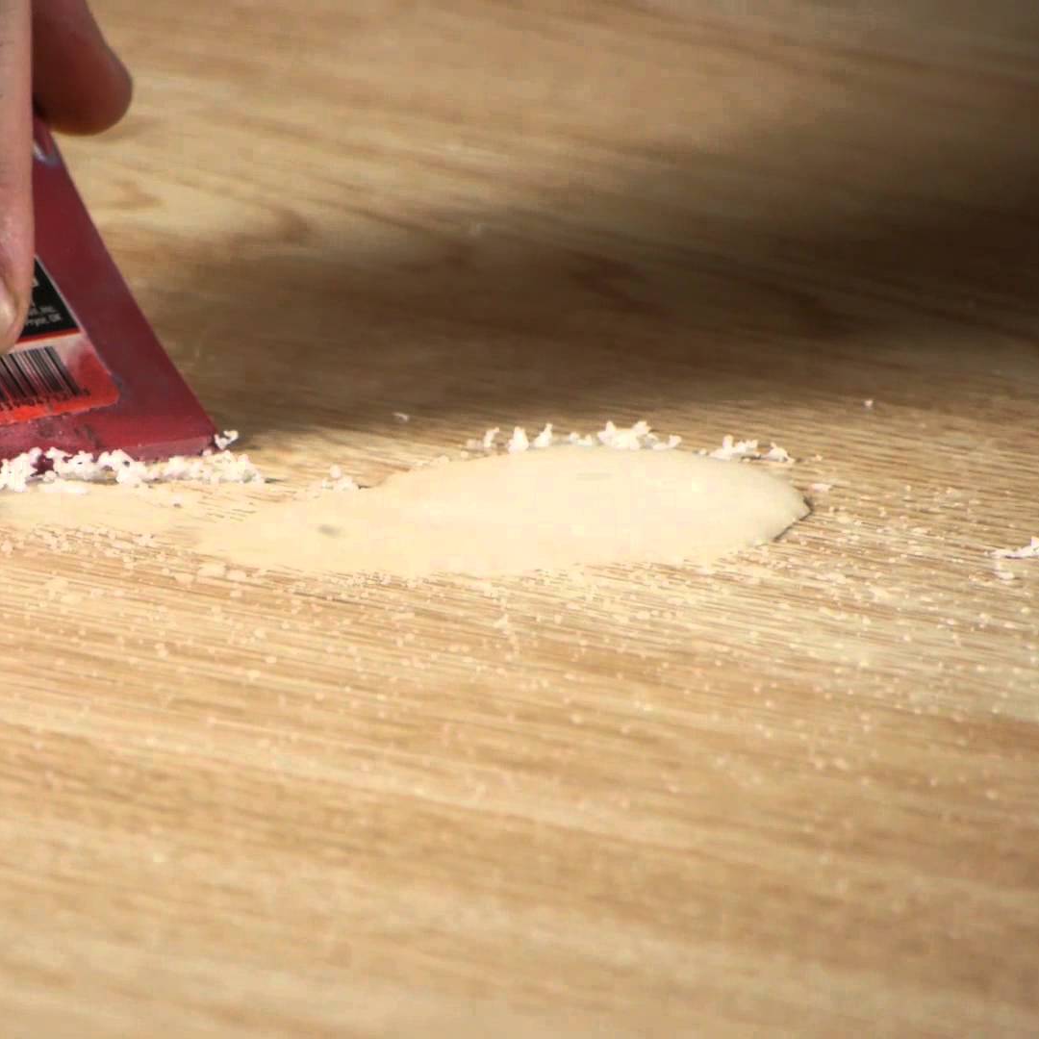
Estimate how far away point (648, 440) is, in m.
0.654
